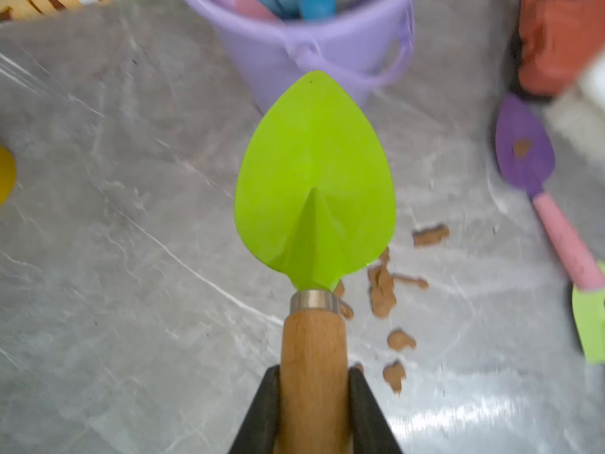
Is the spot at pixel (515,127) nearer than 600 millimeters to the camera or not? Yes
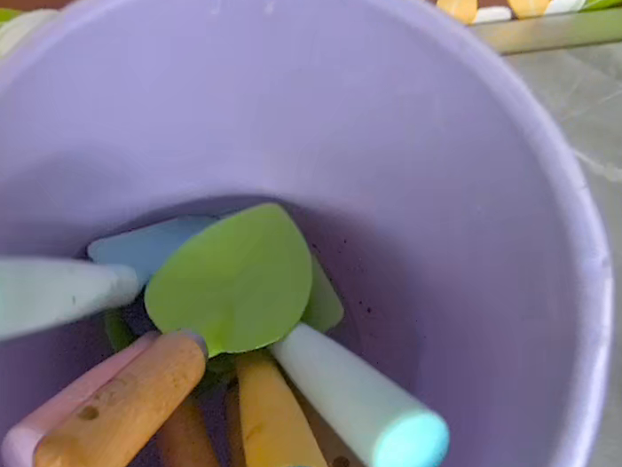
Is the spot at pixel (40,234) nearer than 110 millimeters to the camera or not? No
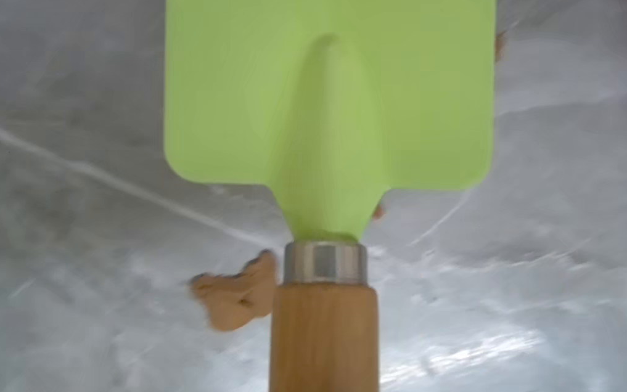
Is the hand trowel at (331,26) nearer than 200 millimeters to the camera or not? Yes
